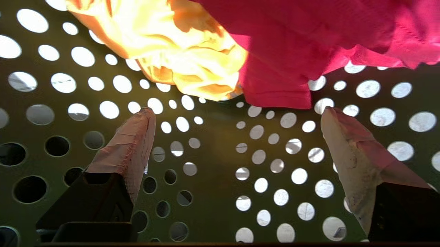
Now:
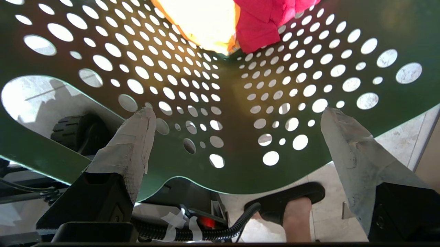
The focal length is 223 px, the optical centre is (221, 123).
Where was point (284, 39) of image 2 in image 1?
[318, 107]
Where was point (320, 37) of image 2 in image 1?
[395, 150]
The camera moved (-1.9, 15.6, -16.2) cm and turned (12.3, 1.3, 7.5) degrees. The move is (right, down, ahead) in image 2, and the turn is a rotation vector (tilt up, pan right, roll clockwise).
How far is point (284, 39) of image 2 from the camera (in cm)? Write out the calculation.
Match in image 1: (318, 107)
Lens distortion: small
Corrected for the turn = (318, 107) rotated by (-12.3, -1.3, -7.5) degrees = (312, 143)
Disparity in y = 143 - 39 = 104 px
Pixels from centre = 143 - 123 = 20 px
Depth = (focal length * move down - pixels from centre * move ahead) / disparity = (223 * 15.6 - 20 * (-16.2)) / 104 = (3478.8 - (-324)) / 104 = 3802.8 / 104 = 36.6 cm
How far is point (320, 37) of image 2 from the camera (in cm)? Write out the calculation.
Match in image 1: (395, 150)
Lens distortion: small
Corrected for the turn = (395, 150) rotated by (-12.3, -1.3, -7.5) degrees = (399, 176)
Disparity in y = 176 - 37 = 139 px
Pixels from centre = 176 - 123 = 53 px
Depth = (focal length * move down - pixels from centre * move ahead) / disparity = (223 * 15.6 - 53 * (-16.2)) / 139 = (3478.8 - (-858.6)) / 139 = 4337.4 / 139 = 31.2 cm
